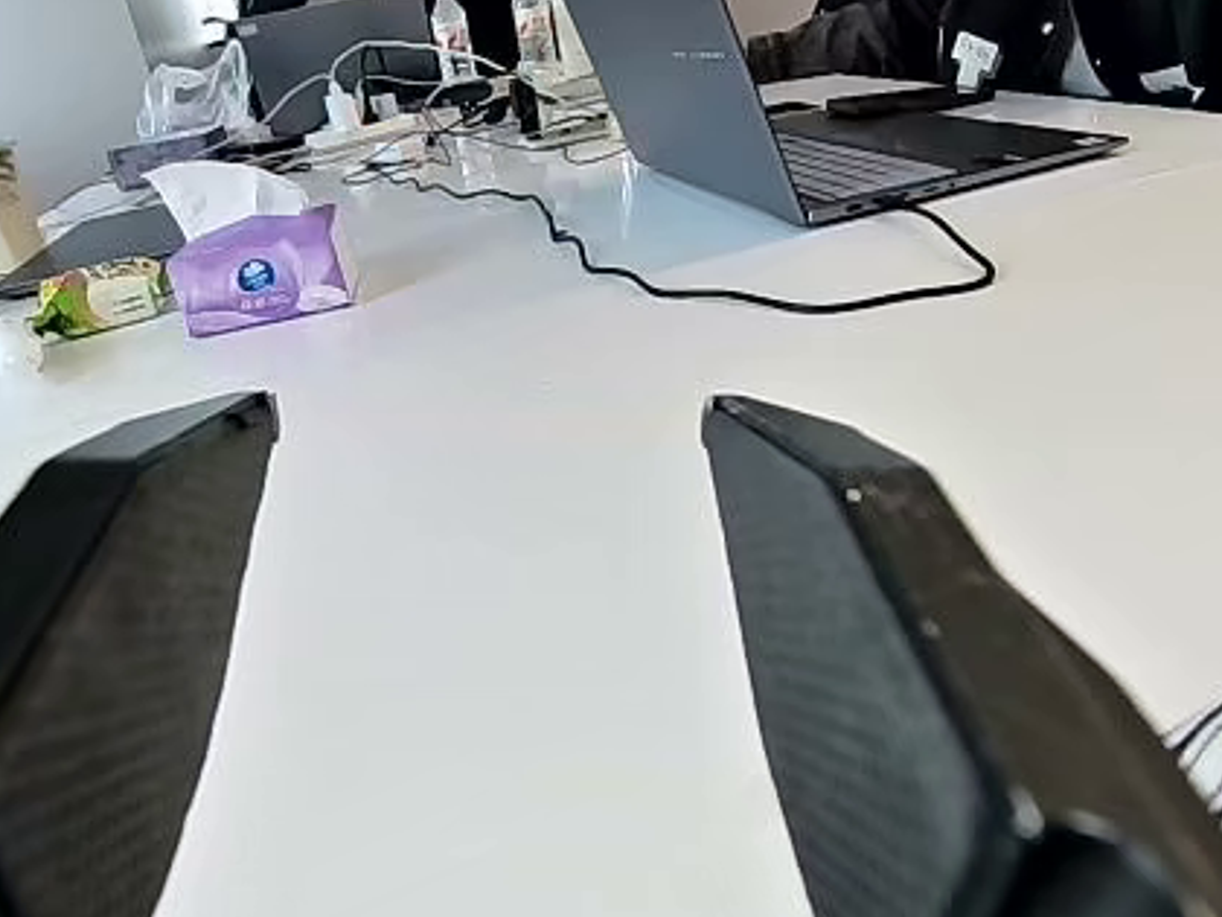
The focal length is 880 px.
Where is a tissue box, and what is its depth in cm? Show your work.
Location: (260, 272)
Edges: (174, 290), (344, 250)
Span in pixels = sqrt((344 - 174)**2 + (290 - 250)**2) = 175 px
Physical span ~ 12.7 cm
Depth = focal length * physical span / span in pixels = 880 * 12.7 / 175 = 63.9 cm
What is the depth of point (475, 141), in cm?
125.7
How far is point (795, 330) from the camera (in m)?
0.468
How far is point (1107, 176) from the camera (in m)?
0.599
